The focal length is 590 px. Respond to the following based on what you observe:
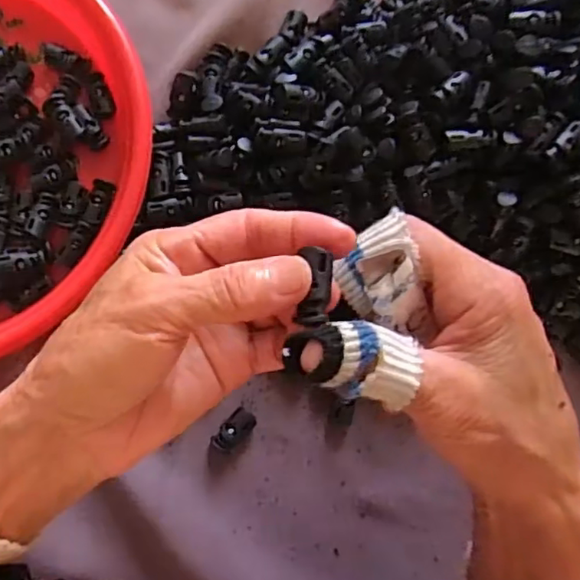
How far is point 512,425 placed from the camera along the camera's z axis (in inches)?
8.27

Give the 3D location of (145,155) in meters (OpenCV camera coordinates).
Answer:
(-0.082, -0.075, 0.315)

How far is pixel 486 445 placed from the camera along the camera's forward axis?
0.691 ft

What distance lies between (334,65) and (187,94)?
0.279 feet

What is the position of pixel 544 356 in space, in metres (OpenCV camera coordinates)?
(0.085, 0.022, 0.217)

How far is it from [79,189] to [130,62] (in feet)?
0.257

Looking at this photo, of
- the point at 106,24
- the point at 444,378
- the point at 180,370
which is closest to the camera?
the point at 444,378

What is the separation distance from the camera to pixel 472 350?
0.215 metres

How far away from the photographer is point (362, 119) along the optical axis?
32.8 cm

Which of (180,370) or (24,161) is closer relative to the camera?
(180,370)

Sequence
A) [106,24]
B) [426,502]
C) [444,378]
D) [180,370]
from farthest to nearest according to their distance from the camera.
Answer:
1. [426,502]
2. [106,24]
3. [180,370]
4. [444,378]

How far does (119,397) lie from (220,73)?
21.4 centimetres

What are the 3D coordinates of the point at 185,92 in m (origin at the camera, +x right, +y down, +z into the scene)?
(-0.061, -0.116, 0.330)

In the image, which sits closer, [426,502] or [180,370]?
[180,370]

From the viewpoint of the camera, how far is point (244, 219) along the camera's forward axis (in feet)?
0.735

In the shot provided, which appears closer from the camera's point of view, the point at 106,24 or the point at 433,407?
the point at 433,407

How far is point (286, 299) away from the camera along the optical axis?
20.1 centimetres

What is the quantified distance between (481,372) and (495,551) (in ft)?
0.292

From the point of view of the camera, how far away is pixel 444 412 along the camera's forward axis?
206 mm

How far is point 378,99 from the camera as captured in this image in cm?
32.6

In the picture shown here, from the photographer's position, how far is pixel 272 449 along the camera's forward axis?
344 mm

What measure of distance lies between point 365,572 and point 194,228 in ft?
0.763

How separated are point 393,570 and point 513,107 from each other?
262mm
